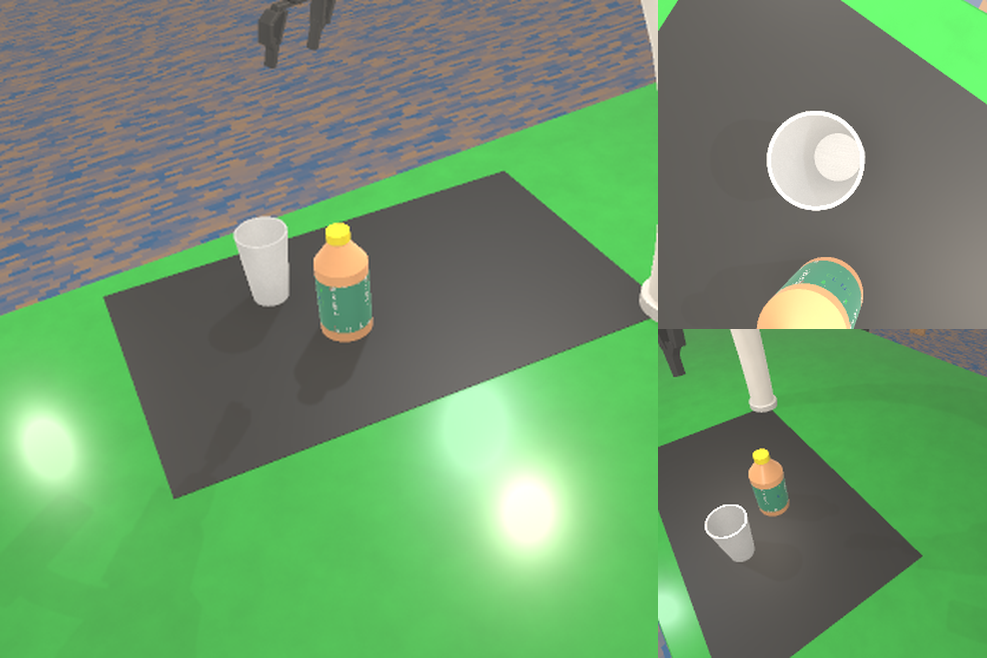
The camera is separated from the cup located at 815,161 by 461 millimetres.
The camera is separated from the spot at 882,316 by 459 millimetres.
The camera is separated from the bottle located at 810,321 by 343 millimetres.
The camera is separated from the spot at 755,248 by 480 millimetres.
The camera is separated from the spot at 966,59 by 437 millimetres.
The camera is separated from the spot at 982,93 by 435 millimetres.
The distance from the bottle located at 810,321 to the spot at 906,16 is 278 millimetres.
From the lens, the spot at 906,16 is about 445 millimetres away.
